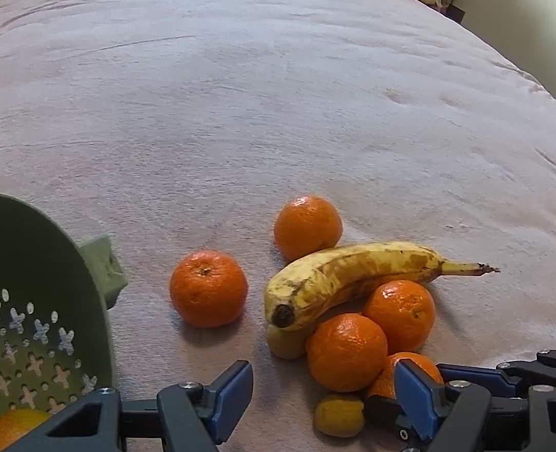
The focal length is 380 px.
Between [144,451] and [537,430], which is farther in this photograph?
[144,451]

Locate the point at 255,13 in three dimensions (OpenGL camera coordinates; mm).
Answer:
(-55, 429, -687)

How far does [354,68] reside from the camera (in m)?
0.539

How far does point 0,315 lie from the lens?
0.197m

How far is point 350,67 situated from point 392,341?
17.85 inches

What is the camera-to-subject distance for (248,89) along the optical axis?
43.6 cm

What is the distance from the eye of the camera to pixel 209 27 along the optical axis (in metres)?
0.593

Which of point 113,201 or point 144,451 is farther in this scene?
point 113,201

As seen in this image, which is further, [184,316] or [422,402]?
[184,316]

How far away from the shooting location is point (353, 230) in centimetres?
29.8

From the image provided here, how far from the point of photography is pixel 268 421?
19.0 cm

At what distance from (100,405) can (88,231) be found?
20.3 centimetres

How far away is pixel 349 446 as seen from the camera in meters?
0.184

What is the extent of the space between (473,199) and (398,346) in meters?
0.217

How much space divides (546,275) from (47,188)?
0.459 m

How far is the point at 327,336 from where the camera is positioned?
19.4 cm

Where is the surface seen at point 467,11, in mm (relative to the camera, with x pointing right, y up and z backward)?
(1114, 1397, -1921)
